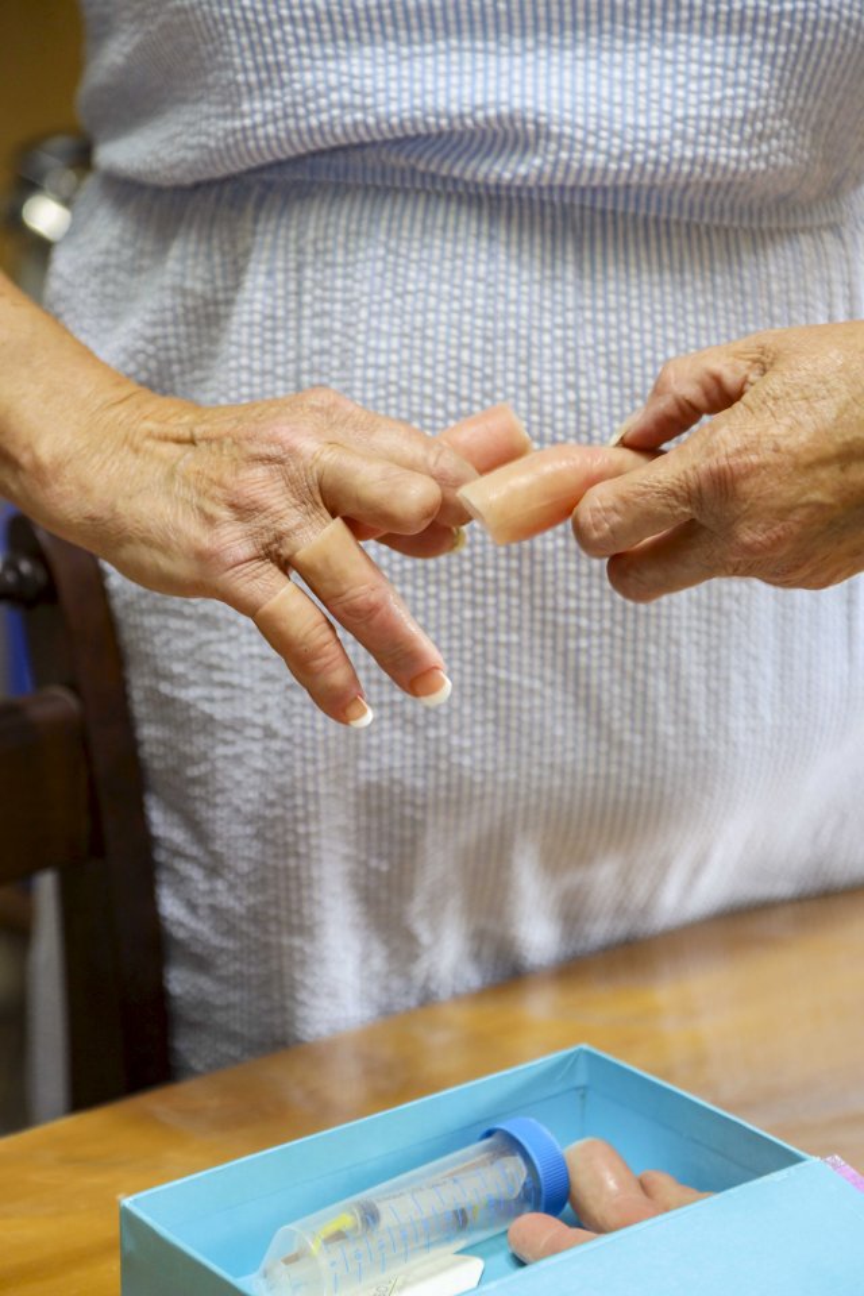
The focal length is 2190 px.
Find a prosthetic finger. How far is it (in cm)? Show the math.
Pixel: (543, 488)
Edges: (473, 516), (652, 455)
Size in the image = √((652 − 473)² + (516 − 455)²) = 189 px
Actual size ≈ 6.2 cm
Depth = focal length × actual size / size in the image = 2190 × 6.2 / 189 = 71.8 cm
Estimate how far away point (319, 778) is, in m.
0.848
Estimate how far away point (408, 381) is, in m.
0.826
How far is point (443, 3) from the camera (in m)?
0.799
